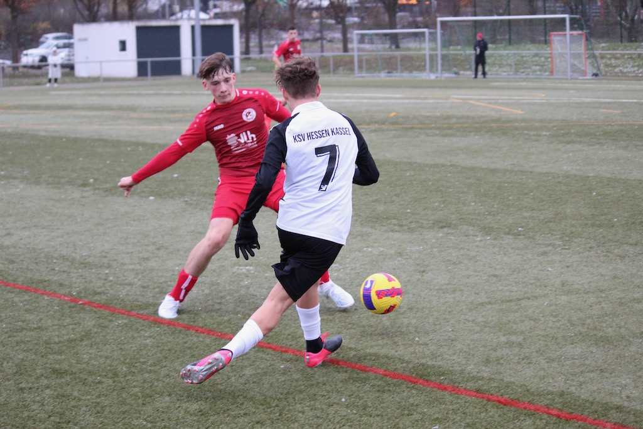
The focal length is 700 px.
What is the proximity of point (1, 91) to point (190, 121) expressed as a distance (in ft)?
60.8

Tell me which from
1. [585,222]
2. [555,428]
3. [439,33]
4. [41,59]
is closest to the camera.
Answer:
[555,428]

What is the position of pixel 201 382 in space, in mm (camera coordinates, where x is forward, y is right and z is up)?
(3797, -646, -909)

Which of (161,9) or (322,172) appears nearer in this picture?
(322,172)

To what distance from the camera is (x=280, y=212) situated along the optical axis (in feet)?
12.6

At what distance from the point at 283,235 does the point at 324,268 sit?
0.29 meters

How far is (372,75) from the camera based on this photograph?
35312 mm

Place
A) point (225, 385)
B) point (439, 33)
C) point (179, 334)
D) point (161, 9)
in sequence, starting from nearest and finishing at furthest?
point (225, 385), point (179, 334), point (439, 33), point (161, 9)

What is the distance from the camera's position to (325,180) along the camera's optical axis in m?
3.73

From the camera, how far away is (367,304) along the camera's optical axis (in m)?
4.68

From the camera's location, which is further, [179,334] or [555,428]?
[179,334]

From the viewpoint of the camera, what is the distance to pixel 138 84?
112 ft

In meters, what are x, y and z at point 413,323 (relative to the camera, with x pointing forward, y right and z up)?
(4.81, 0.63, -0.75)

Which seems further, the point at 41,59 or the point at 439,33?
the point at 41,59

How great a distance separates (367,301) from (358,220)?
3.20 m

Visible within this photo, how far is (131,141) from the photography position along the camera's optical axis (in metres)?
13.8

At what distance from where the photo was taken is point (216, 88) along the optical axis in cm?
518

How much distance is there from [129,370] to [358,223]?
3.87 metres

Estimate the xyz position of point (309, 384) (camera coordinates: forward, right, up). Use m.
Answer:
(3.96, -0.07, -0.96)

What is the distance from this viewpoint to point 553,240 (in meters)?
6.58

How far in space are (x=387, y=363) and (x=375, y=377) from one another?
19cm

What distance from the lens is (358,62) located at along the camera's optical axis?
3641 centimetres

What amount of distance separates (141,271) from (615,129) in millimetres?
9546
